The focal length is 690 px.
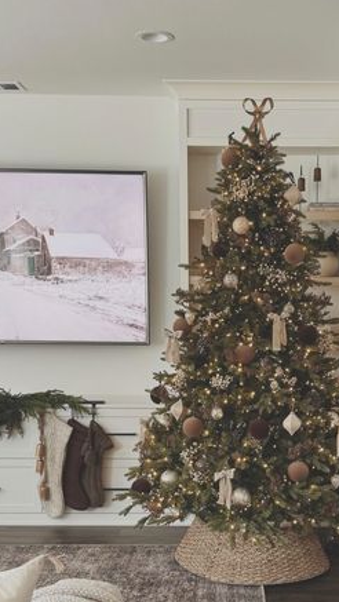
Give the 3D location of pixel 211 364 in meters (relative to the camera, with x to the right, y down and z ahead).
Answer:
(0.20, 0.30, 3.22)

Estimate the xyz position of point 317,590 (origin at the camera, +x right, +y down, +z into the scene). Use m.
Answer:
(0.69, 1.34, 3.10)

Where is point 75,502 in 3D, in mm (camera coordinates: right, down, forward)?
(-559, 1191, 4005)

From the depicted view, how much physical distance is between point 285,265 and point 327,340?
16.4 inches

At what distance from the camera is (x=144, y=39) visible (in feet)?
10.8

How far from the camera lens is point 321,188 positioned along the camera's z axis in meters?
4.32

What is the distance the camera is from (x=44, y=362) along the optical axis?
434 cm

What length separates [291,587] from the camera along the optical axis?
313 centimetres

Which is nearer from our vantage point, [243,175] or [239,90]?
[243,175]

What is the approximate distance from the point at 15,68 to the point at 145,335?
5.44 ft

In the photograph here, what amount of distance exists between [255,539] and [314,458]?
0.45 metres

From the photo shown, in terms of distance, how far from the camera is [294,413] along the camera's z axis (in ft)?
10.2

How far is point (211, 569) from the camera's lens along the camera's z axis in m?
3.20

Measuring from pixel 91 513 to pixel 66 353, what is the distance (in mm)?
997

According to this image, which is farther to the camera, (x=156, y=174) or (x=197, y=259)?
(x=156, y=174)

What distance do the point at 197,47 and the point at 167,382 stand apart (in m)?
1.62

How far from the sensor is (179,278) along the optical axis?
170 inches

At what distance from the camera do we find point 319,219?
4199mm

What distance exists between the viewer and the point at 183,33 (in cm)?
323

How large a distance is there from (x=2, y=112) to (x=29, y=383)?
5.53 ft

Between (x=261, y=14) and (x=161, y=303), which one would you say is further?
(x=161, y=303)
